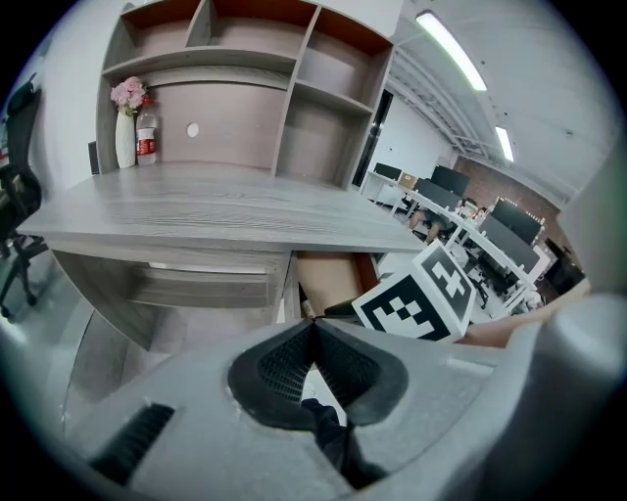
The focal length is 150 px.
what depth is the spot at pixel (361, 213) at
Estimated at 32.6 cm.

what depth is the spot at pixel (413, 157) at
Estimated at 320.3 cm.

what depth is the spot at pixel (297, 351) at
Estimated at 8.1 cm.

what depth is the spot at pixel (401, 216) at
Estimated at 325.7 cm.

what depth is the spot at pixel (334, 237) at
Estimated at 20.5 cm.

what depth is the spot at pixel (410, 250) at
Estimated at 25.5 cm.

